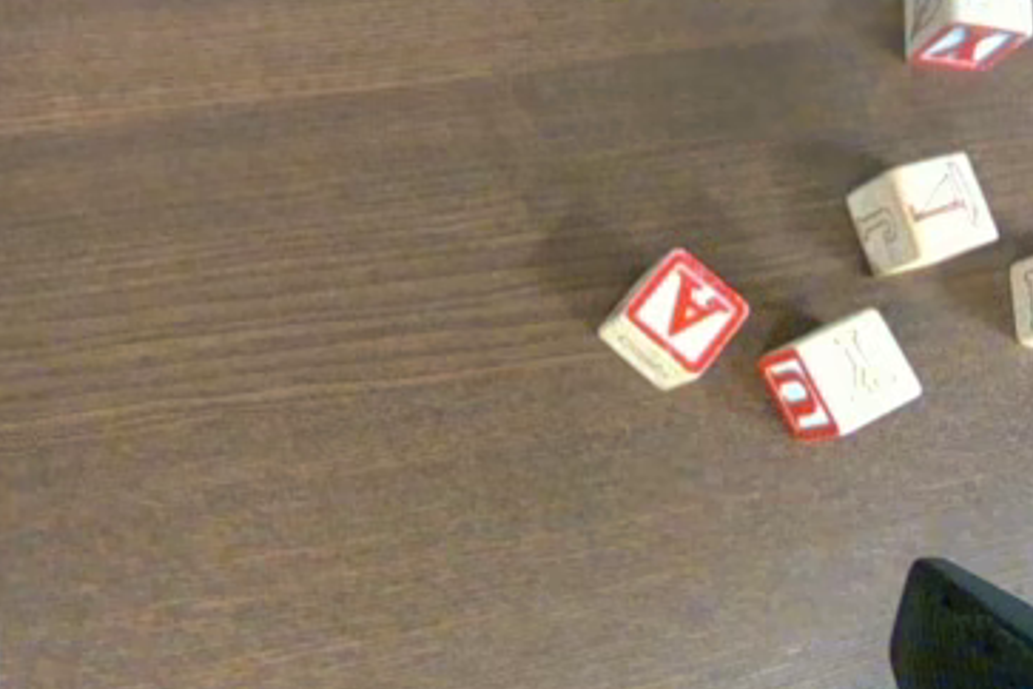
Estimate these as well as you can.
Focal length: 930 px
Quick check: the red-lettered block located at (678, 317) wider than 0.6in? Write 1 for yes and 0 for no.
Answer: 1
